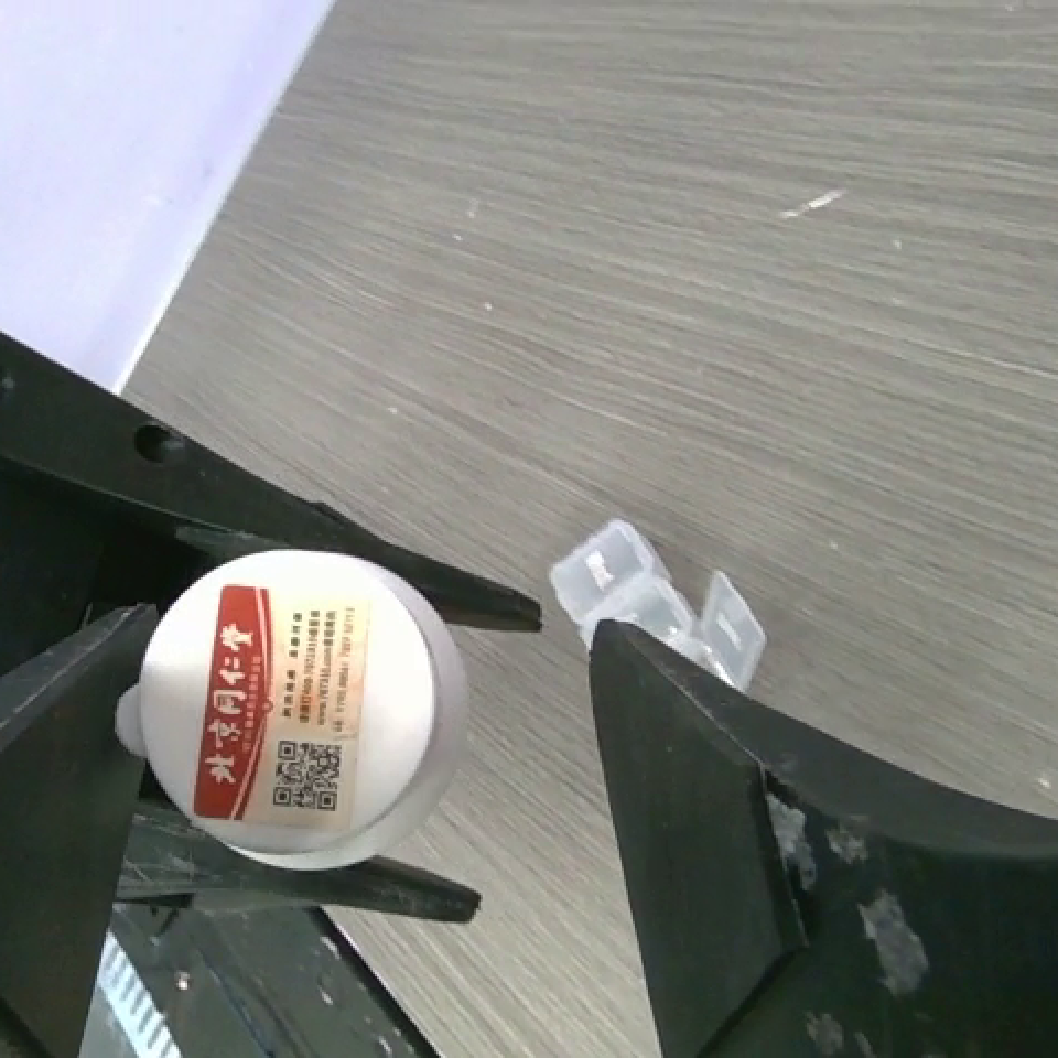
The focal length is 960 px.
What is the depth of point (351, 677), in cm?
12.7
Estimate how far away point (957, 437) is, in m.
0.33
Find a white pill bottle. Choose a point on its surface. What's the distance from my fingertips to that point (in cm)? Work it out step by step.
Where the fingertips would meet: pixel (367, 640), depth ≈ 14.9 cm
White pill bottle: pixel (294, 710), depth ≈ 12.6 cm
Ahead = object depth - fingertip depth = 12.6 - 14.9 = -2.3 cm
Right of the fingertips ≈ -0.9 cm
Down from the fingertips ≈ 0.7 cm
Total distance = sqrt(ahead^2 + right^2 + down^2) = sqrt((-2.3)^2 + (-0.9)^2 + 0.7^2) = 2.6 cm
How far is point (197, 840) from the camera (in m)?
0.17
